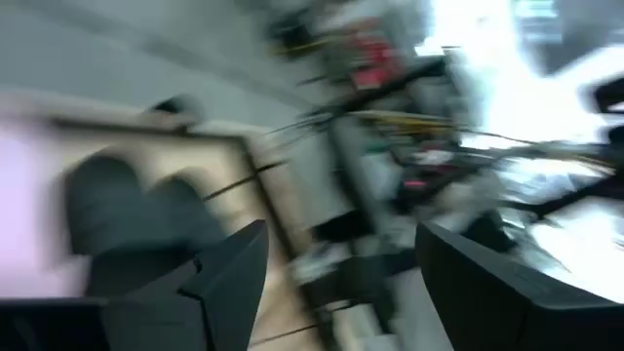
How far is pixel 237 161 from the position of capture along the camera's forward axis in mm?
636

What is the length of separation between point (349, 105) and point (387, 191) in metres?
0.333

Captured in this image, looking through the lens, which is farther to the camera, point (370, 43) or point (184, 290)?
point (370, 43)

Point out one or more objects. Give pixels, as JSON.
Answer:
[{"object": "black slides", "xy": [136, 211]}]

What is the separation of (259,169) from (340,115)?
444 millimetres

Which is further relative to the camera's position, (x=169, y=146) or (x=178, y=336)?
(x=169, y=146)

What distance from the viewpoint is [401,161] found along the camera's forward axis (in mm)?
1245

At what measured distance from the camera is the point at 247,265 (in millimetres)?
82

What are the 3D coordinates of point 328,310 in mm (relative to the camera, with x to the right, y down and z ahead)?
(27, 267, 640)

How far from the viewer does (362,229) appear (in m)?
0.954

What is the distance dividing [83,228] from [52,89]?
4.629 feet

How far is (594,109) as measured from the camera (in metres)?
0.328

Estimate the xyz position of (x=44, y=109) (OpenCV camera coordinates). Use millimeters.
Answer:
(-287, -74, 331)

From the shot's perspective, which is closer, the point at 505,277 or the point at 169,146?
the point at 505,277

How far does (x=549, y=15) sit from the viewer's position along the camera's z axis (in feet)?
8.994

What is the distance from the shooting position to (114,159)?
34.5 centimetres

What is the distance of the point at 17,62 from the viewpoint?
48.63 inches

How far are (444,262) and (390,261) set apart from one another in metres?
0.537
